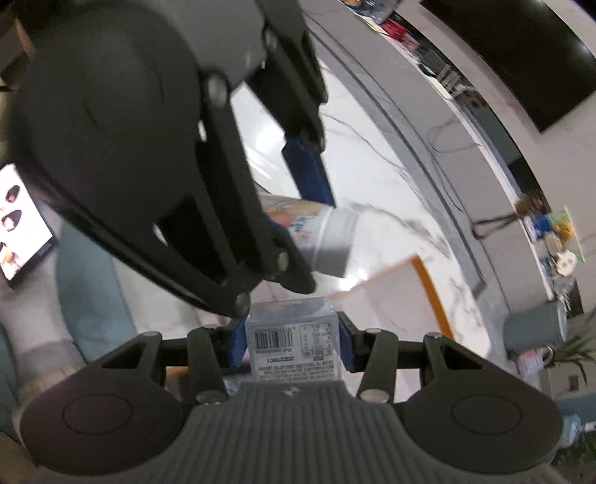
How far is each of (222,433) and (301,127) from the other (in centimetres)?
11.7

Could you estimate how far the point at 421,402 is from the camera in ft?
0.165

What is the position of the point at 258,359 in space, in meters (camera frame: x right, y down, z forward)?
(-0.016, 0.051, 0.124)

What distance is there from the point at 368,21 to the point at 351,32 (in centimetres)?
16.4

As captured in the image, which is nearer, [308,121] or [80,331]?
[308,121]

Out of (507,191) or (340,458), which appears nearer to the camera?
(340,458)

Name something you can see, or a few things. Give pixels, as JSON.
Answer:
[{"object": "small clear box", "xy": [292, 335]}]

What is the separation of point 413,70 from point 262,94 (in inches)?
73.90

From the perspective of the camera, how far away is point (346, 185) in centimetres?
48.7

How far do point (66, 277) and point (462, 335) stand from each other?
2.209 feet

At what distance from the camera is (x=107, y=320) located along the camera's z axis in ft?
0.843

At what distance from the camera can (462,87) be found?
1.335 metres

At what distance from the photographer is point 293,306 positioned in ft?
0.476

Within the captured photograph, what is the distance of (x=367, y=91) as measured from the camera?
1.555 meters

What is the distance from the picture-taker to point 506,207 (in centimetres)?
125.0

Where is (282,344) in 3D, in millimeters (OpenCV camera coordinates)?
(-5, 43, 125)

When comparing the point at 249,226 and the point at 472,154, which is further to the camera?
the point at 472,154

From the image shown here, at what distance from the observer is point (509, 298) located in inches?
53.48
